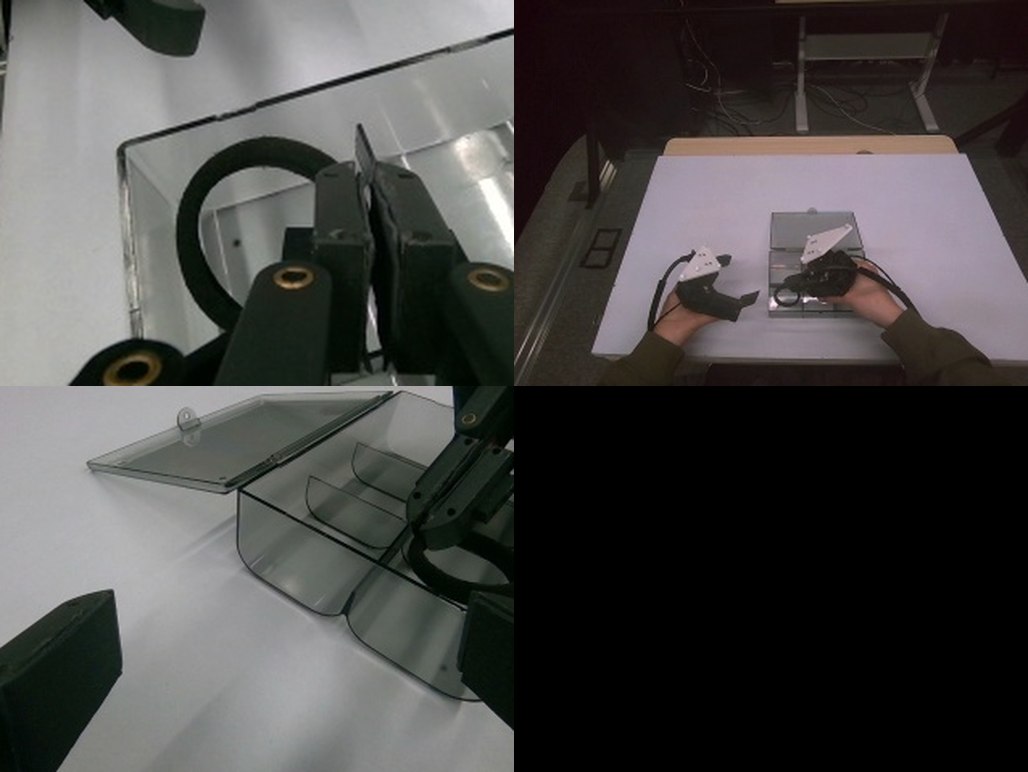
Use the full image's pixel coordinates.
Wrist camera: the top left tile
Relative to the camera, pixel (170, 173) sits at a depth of 0.132 metres.
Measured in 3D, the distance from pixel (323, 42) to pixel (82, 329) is 0.130 metres.
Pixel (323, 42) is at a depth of 0.185 metres.
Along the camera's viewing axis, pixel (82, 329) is 0.152 metres out.
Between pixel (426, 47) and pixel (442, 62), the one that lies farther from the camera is pixel (426, 47).
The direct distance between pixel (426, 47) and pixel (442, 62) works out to 0.065 metres.
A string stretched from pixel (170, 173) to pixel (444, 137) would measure 0.088 metres.
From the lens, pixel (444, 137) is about 0.152 metres away.
